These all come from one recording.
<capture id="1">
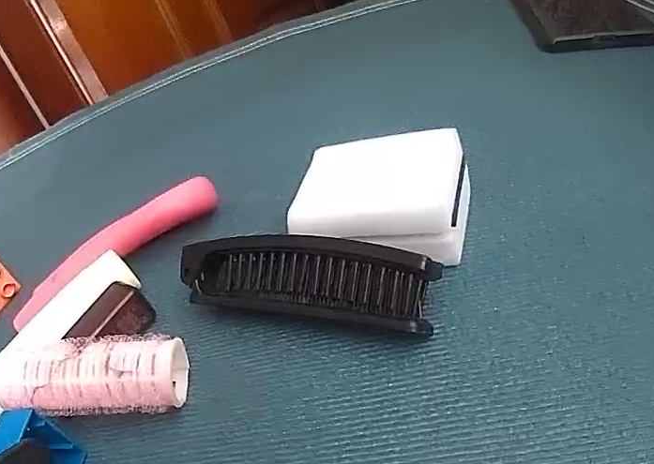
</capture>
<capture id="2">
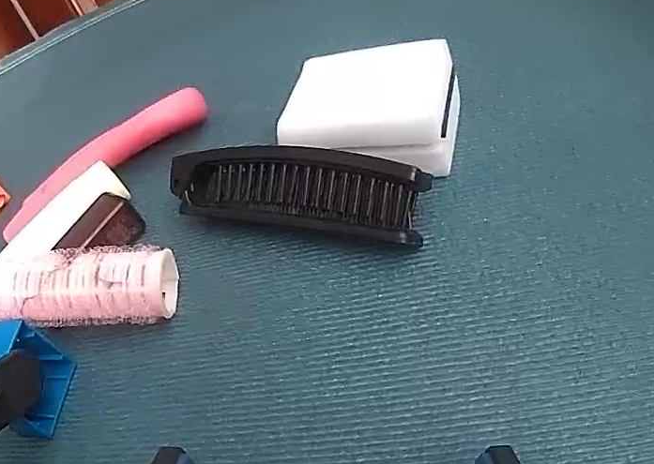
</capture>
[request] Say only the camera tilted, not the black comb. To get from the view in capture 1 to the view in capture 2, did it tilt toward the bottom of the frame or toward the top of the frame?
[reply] Toward the bottom of the frame.
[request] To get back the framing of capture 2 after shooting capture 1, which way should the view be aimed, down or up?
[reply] Down.
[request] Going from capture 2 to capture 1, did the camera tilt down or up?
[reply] Up.
